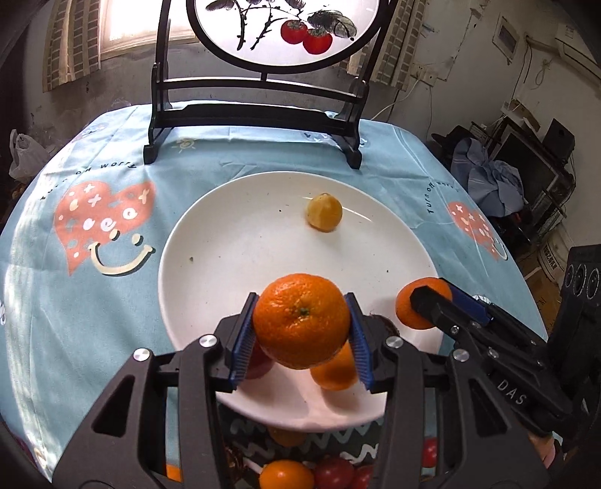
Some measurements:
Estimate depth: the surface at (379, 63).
It's roughly 0.648 m from the lens.
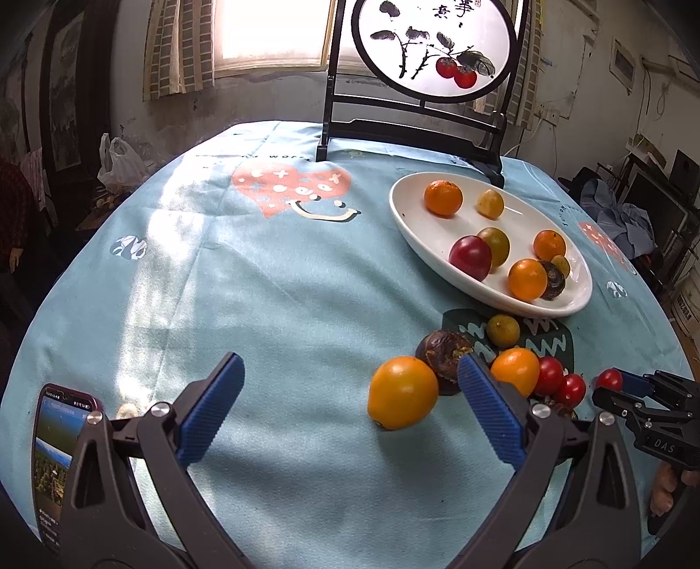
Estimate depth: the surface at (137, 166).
It's roughly 0.747 m from the lens.
